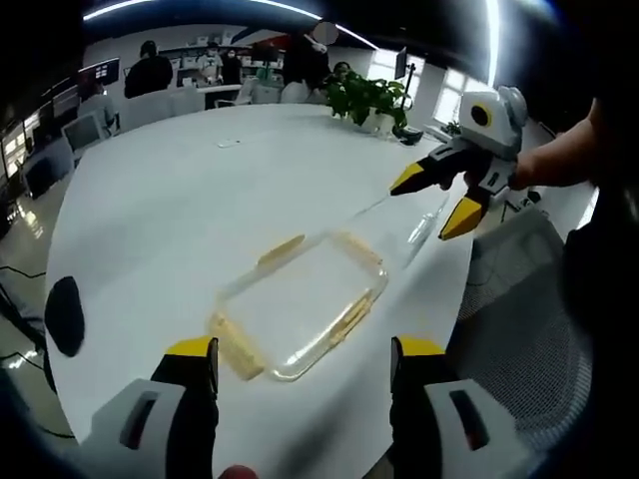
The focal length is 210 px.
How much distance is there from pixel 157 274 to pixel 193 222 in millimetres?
93

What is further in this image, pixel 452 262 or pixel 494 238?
pixel 494 238

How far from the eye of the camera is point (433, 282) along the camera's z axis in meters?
0.250

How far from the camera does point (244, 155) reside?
42.5 cm

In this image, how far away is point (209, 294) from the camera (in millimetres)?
184

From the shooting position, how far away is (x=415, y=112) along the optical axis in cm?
418.7

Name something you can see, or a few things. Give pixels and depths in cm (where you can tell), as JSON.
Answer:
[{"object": "white round table", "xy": [180, 200], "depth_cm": 27.8}, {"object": "clear plastic food container", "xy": [300, 299]}, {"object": "potted plant", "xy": [370, 99], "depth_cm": 67.3}]

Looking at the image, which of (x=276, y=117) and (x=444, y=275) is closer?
(x=444, y=275)

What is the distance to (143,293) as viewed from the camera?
0.531ft

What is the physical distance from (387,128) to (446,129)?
14.077 feet

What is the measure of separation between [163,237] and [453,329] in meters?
0.381

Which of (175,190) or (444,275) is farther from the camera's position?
(175,190)

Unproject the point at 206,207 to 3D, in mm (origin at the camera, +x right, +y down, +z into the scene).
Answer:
(-159, -50, 276)

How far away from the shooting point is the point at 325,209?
0.322 meters

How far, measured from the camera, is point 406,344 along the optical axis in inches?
3.74

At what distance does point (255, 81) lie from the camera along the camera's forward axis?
213.2 cm

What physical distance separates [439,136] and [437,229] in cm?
431.5

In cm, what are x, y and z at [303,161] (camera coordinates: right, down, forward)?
(-2.7, -17.6, 44.2)
